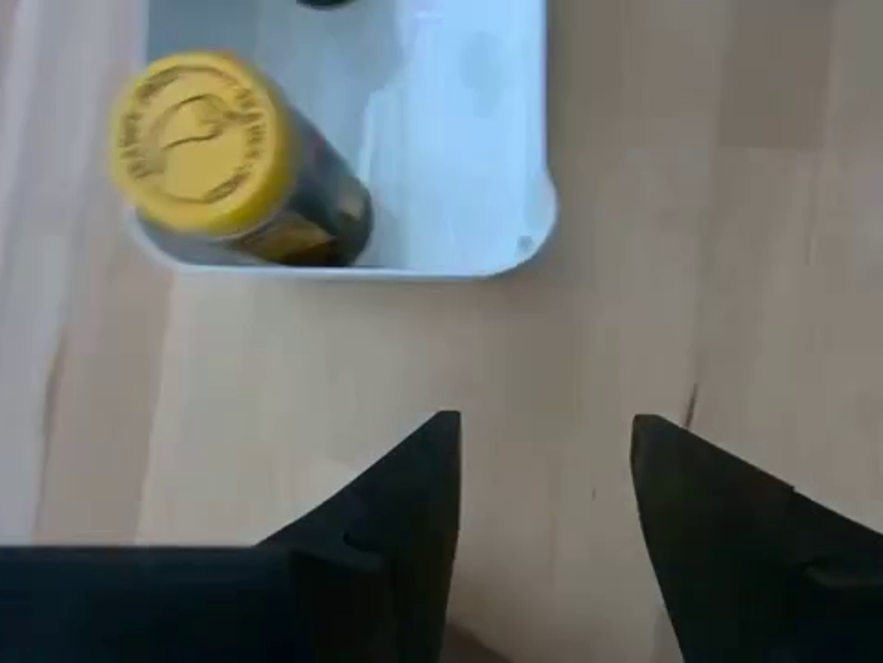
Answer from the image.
To end up at the yellow-lidded spice jar, should the tray seen at (412, 74) be nudged left or right? -> left
Which way does the yellow-lidded spice jar need to move relative to the camera to reach the tray seen at (412, 74), farther or closer? -> farther
Down or up: in the picture, where is the tray seen at (412, 74) compared with the yellow-lidded spice jar? -> up
